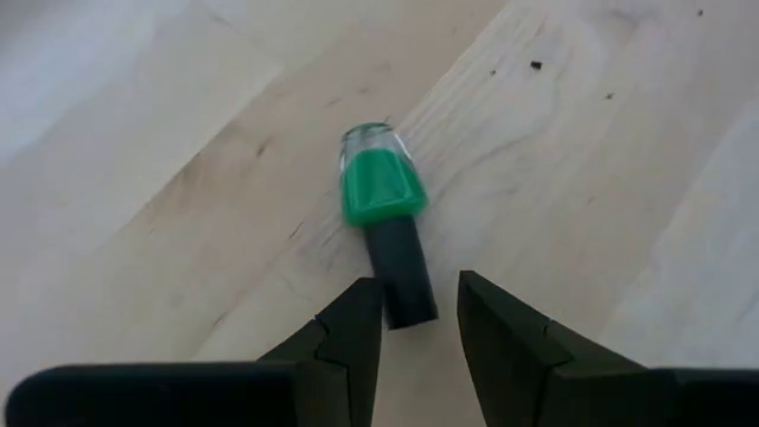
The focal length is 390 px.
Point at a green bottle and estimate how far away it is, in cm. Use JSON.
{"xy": [383, 189], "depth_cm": 11.5}
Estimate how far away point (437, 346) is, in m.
0.116
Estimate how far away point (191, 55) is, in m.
0.142
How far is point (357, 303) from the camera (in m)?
0.082
